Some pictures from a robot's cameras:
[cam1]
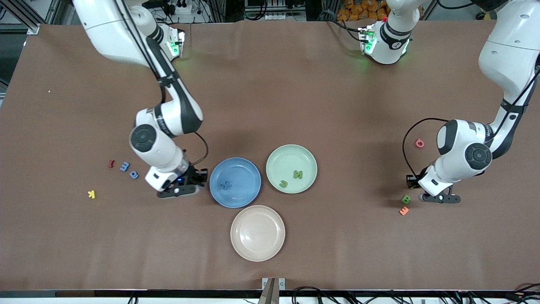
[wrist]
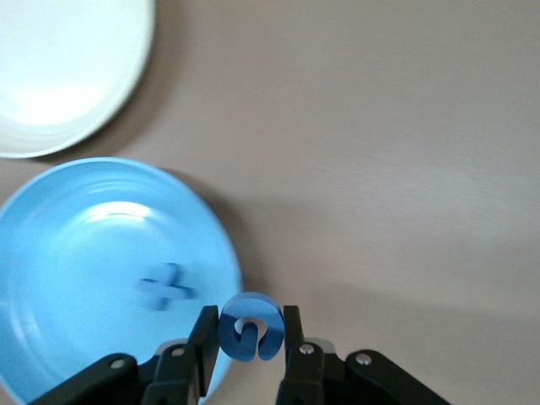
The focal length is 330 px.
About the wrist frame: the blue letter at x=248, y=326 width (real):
2.9 cm.
